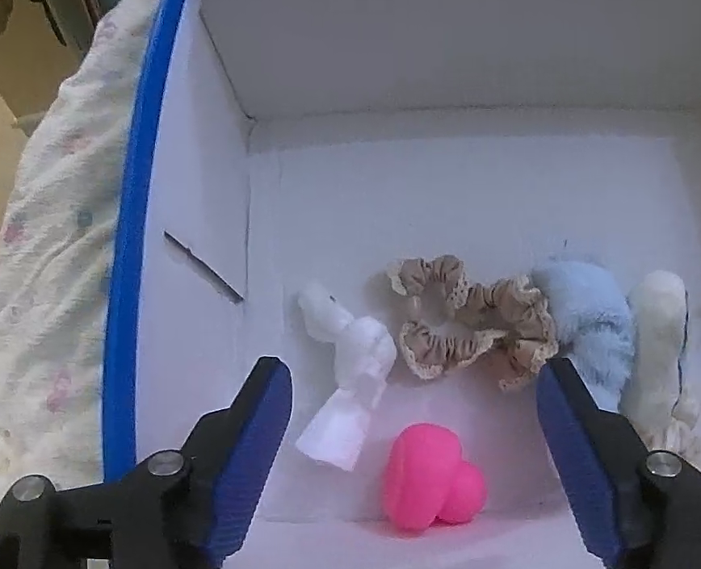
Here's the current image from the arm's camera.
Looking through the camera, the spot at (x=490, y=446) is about 212 mm away.
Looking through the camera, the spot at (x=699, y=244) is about 228 mm away.
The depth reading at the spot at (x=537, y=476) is 206 mm.
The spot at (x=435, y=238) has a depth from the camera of 245 mm.
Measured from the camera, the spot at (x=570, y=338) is 182 mm away.
